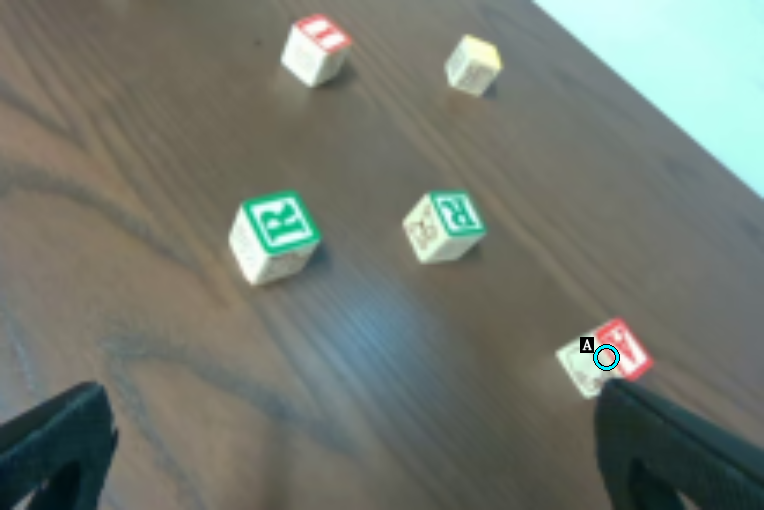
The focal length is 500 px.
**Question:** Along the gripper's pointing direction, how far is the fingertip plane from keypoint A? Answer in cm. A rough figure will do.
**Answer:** Close to 14 centimeters.

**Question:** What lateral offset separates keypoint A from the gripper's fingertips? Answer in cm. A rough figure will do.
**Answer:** Roughly 14 centimeters to the right for keypoint A.

